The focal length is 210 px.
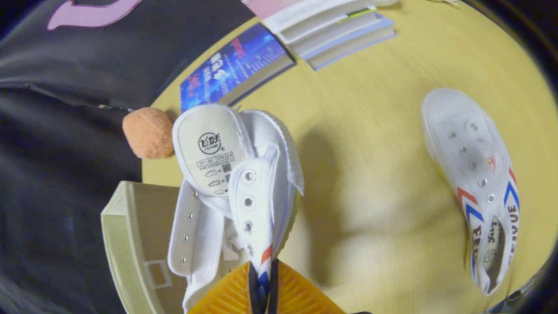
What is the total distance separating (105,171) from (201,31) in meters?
0.619

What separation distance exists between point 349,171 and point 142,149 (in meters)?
0.477

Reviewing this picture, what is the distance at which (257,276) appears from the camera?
0.105m

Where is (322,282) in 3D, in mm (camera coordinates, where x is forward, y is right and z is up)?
(272, 73, -221)

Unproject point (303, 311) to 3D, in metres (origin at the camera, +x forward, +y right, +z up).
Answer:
(0.071, 0.013, -0.079)

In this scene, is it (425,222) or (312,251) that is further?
(312,251)

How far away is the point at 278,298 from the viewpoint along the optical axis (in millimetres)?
82

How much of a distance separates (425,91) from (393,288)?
322mm

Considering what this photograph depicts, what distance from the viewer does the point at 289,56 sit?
0.354 m

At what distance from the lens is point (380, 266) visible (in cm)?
22.6

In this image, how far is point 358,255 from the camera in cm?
24.9

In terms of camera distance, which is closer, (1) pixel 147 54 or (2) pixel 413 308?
(2) pixel 413 308

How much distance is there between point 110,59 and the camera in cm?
46.2

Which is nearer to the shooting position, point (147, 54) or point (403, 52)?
point (403, 52)

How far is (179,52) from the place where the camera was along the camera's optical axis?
0.577 metres

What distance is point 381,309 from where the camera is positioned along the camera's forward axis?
0.681 ft

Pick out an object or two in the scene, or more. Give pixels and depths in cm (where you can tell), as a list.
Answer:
- fuzzy orange ball (148, 132): 45.4 cm
- dark cloth wall (40, 156)
- glossy blue-covered book (234, 66): 41.5 cm

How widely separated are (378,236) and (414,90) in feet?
0.794
